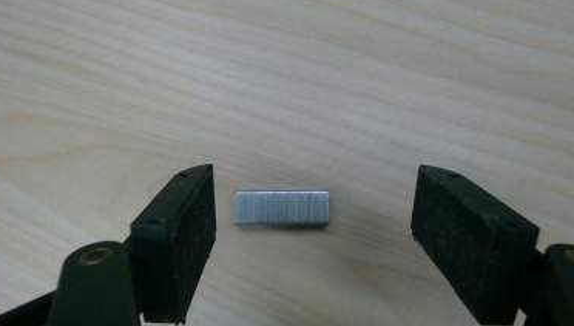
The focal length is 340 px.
[request] Could you figure out which of the spot at [164, 308] and the spot at [93, 220] is farther away?
[reply] The spot at [93, 220].
[request] the camera and the spot at [60, 190] less than 0.2m apart?
[reply] Yes.
[request] what depth is the spot at [263, 227] at
[reply] 0.132m.
[request] How much distance separates the camera from the spot at [466, 50]?
[reply] 0.142m.
[request] depth of the spot at [124, 30]
[reply] 0.155m.
[request] How far from the camera would you say the spot at [516, 70] is?
[reply] 0.139m.
[request] What is the Euclidean distance between the spot at [466, 50] and the spot at [263, 227]?
[reply] 0.113m.
